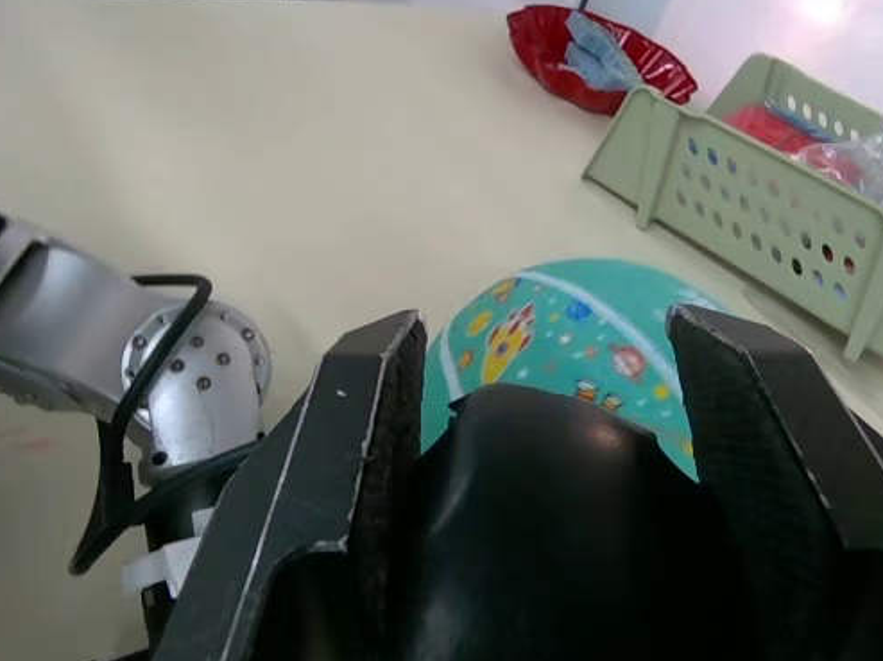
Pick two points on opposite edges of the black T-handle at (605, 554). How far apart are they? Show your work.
True size ≈ 3.6 cm
Endpoints: (398, 554), (735, 554)
Size in pixels = 735 - 398 = 337 px
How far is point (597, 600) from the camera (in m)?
0.066
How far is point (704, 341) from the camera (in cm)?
8.5
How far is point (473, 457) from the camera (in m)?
0.073
